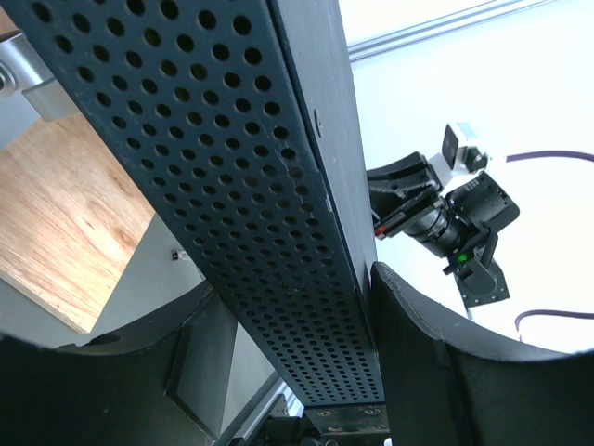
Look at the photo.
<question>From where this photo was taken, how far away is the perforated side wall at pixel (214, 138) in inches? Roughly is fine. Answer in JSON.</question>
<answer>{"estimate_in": 3}</answer>
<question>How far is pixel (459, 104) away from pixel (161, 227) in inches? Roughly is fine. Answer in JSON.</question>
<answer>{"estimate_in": 28}</answer>
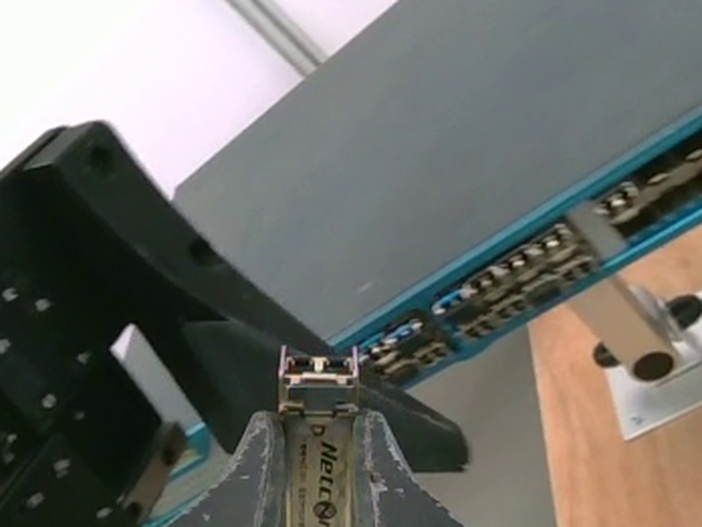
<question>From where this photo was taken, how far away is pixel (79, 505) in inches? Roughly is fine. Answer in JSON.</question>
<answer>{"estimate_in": 7}</answer>
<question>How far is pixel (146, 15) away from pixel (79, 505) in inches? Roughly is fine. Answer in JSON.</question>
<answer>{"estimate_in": 31}</answer>
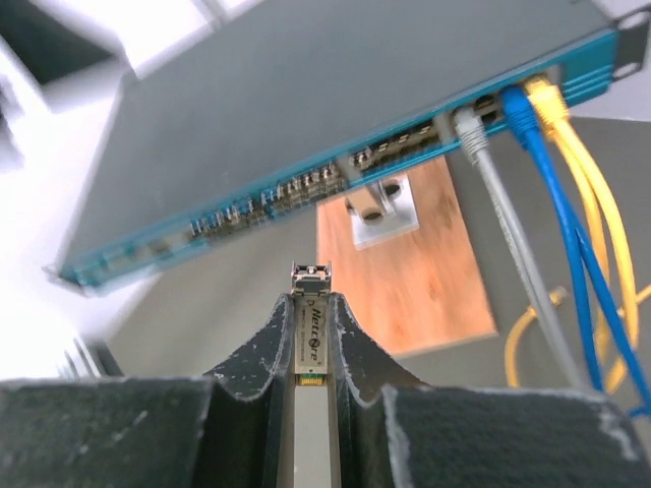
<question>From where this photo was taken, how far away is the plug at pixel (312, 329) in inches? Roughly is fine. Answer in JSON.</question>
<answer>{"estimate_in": 4}</answer>
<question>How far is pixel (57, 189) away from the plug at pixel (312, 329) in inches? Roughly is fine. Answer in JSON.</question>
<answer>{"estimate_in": 33}</answer>
